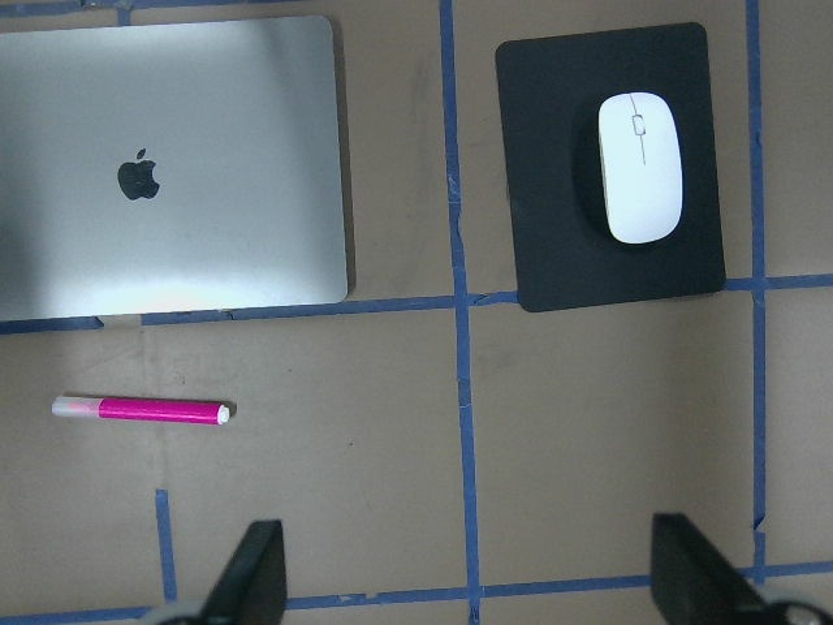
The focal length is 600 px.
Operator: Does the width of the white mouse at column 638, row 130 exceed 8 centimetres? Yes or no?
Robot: no
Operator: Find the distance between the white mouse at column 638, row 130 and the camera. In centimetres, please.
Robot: It's 43.8 centimetres away.
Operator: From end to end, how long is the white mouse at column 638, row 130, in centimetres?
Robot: It's about 10.9 centimetres long.
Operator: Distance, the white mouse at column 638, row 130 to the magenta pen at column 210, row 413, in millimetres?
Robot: I'd say 381 millimetres.
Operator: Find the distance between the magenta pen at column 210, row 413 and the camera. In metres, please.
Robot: Somewhere near 0.461 metres.
